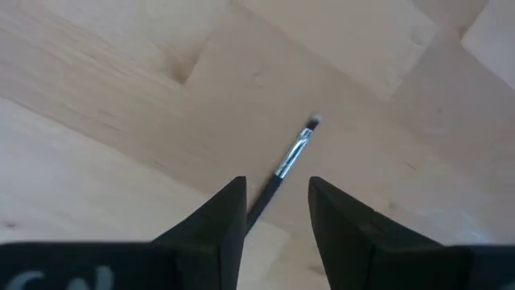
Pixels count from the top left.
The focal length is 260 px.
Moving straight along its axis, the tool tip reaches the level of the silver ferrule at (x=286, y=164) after 0.042 metres.
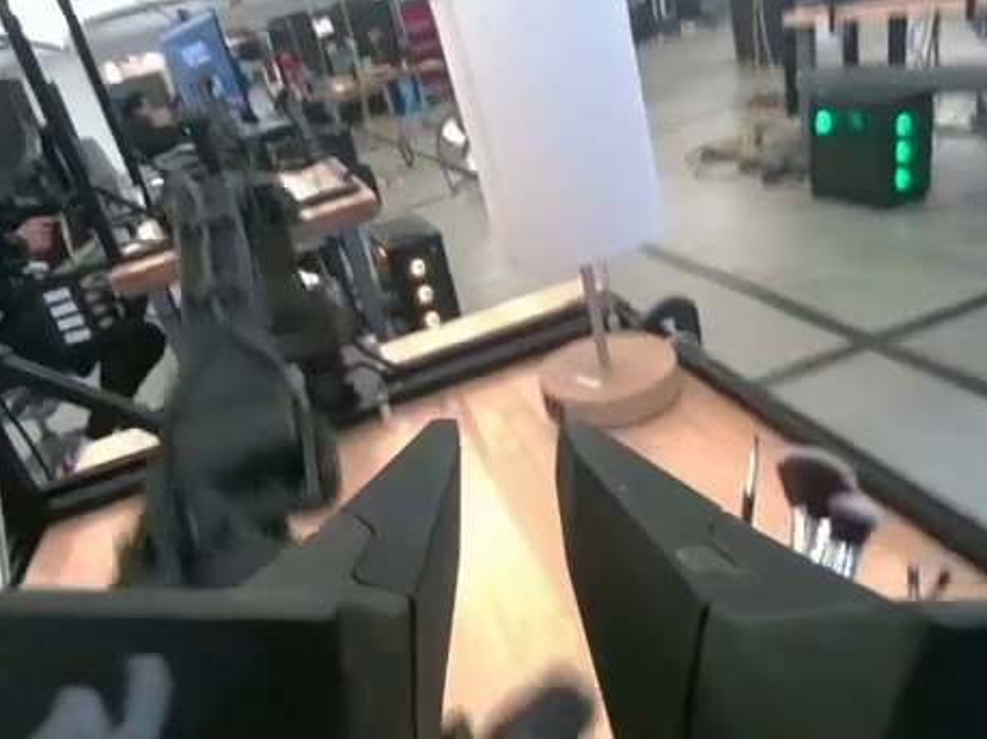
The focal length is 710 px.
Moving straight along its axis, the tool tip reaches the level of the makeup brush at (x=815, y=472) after 0.238 metres.
